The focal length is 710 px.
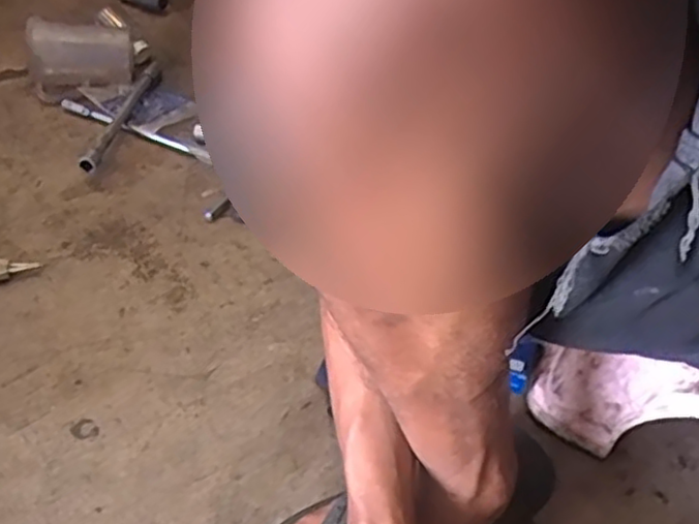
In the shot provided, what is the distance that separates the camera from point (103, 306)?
2.262ft

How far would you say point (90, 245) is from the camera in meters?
0.759

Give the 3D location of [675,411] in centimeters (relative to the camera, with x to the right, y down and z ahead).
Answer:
(23.3, 11.3, 55.2)

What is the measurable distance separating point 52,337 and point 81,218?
0.191 metres

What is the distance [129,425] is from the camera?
1.921ft

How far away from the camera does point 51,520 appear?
0.516 metres

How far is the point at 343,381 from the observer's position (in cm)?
43.5

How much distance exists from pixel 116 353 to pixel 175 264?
0.135 metres

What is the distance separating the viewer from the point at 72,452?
56.2 centimetres

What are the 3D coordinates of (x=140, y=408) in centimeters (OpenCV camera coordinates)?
(-18.6, 13.0, 59.8)

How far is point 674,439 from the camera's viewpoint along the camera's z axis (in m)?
0.627

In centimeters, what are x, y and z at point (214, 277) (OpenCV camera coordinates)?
(-14.4, 1.8, 72.9)

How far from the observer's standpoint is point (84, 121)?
96.4 cm

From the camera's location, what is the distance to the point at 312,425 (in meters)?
0.601
